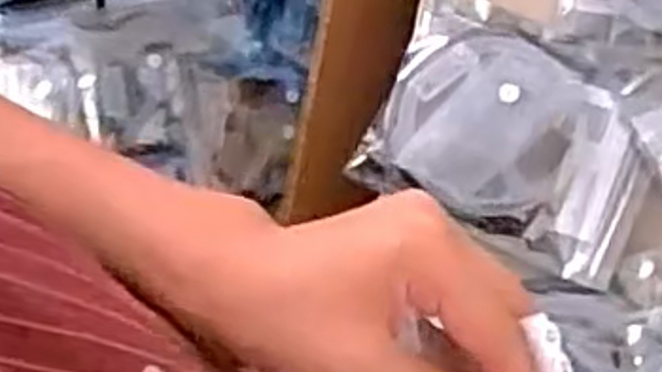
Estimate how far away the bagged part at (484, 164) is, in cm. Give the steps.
Opposite edges: (392, 86), (637, 216)
True size ≈ 14.5 cm
Size in pixels = √((637 − 392)² + (216 − 86)²) = 277 px
Focal length ≈ 1090 px
Distance from the camera = focal length × true size / size in pixels = 1090 × 14.5 / 277 = 57.1 cm
